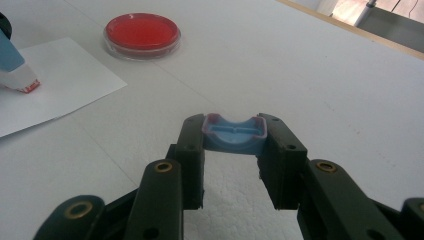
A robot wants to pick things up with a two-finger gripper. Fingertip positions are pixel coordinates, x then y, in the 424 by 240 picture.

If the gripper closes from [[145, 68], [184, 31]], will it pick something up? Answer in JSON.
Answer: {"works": false, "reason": "slips"}

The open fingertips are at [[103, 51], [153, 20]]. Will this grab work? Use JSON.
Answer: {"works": true}

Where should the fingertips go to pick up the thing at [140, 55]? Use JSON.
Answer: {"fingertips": [[100, 40], [185, 39]]}

